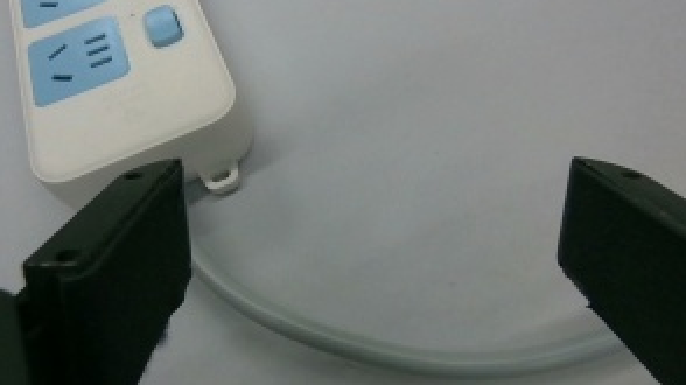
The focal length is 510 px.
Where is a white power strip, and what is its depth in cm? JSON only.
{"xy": [127, 89], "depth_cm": 17.4}
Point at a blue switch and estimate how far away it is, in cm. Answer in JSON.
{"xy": [166, 33], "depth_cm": 18.3}
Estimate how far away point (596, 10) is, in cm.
21.8
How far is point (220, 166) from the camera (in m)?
0.18
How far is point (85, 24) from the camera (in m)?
0.19
